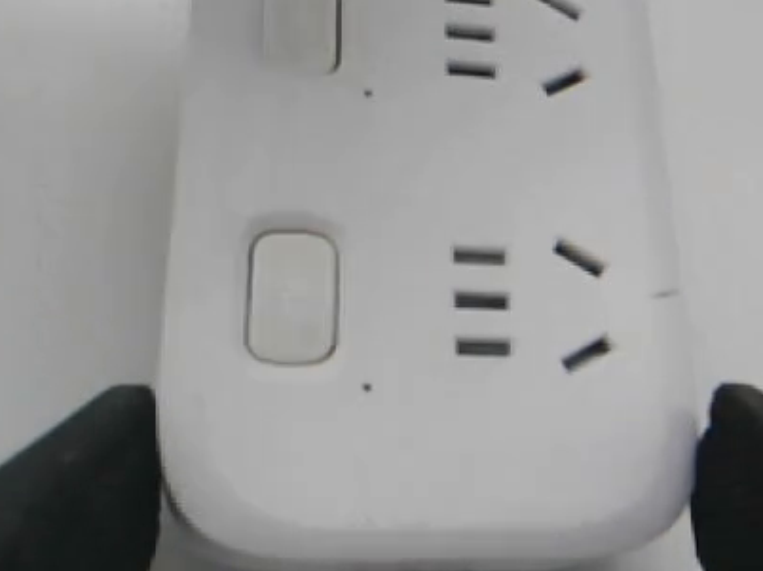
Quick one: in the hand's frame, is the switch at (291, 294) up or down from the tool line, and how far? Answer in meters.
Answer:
up: 0.028
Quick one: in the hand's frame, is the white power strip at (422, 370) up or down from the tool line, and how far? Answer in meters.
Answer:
up: 0.020
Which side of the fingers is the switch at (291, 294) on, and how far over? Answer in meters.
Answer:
left: 0.017
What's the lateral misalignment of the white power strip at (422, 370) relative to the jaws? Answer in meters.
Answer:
left: 0.002
